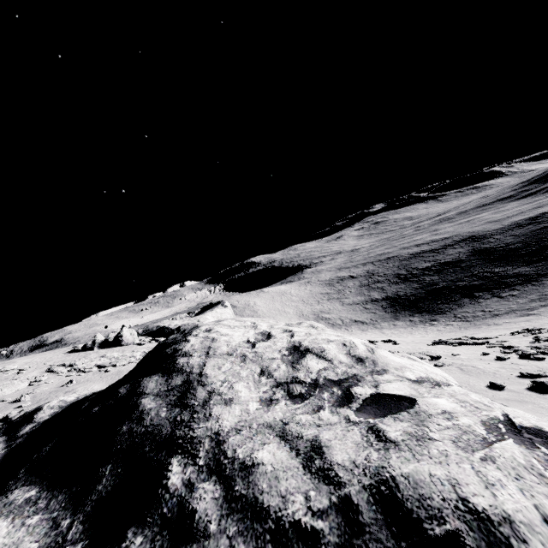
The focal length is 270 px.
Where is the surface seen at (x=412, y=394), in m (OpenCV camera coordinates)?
(2.50, 2.17, 4.95)

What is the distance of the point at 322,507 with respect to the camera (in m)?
3.11

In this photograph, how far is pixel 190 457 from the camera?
13.5 ft

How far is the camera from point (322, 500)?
317cm

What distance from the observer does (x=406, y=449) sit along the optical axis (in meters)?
3.50

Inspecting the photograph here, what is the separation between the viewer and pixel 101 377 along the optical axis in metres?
20.3

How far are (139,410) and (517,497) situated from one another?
5.62m

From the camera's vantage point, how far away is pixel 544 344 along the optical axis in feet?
54.9

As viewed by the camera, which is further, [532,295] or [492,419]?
[532,295]

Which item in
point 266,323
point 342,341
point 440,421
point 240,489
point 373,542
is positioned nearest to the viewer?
point 373,542

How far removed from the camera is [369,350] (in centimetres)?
696

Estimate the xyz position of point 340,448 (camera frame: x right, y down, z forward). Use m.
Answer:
(0.93, 2.44, 3.84)

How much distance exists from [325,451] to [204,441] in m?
1.90

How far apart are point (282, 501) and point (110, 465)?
3.01m

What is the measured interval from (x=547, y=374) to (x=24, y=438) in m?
18.3

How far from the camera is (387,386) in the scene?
5414 mm

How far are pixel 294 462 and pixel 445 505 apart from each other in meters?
1.78

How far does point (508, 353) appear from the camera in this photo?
16594 mm

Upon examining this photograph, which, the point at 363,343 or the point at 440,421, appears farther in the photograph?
the point at 363,343

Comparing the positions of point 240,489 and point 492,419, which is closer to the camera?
point 240,489

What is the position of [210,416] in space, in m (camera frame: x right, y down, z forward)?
(-1.11, 2.48, 4.76)

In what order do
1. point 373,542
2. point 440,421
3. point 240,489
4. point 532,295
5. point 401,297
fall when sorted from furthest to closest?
point 401,297
point 532,295
point 440,421
point 240,489
point 373,542

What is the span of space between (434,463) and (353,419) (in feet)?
4.56
